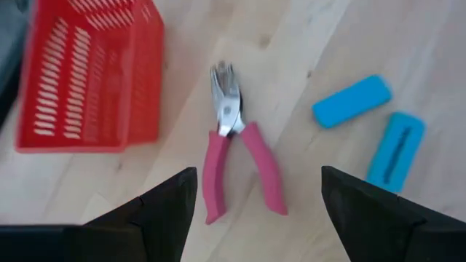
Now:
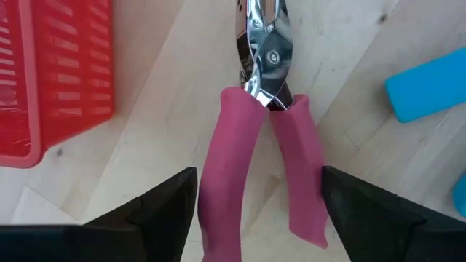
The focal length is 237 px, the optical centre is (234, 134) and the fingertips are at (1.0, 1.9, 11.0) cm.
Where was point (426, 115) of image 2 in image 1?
[342, 121]
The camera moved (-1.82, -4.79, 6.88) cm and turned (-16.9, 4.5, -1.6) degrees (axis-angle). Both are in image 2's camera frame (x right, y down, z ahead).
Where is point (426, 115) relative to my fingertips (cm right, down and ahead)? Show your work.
Match in image 1: (342, 121)
Lens distortion: small
Without the rotation = (342, 121) rotated by (16.9, -4.5, 1.6) degrees = (327, 52)
Shift in x = 327 - 426 = -99 px
Pixels from centre = 327 - 234 = 93 px
Depth = (focal length · move right - pixels from centre · move ahead) / shift = (237 · (-1.82) - 93 · 6.88) / (-99) = (-431.34 - 639.84) / (-99) = -1071.18 / (-99) = 10.8 cm
Right of the camera ≈ 8.9 cm
Down from the camera ≈ -0.9 cm
From the fingertips = (right, down, depth) - fingertips = (8.9, -0.9, 10.8) - (1.0, 1.9, 11.0) = (7.9, -2.8, -0.2) cm
Between the fingers? no
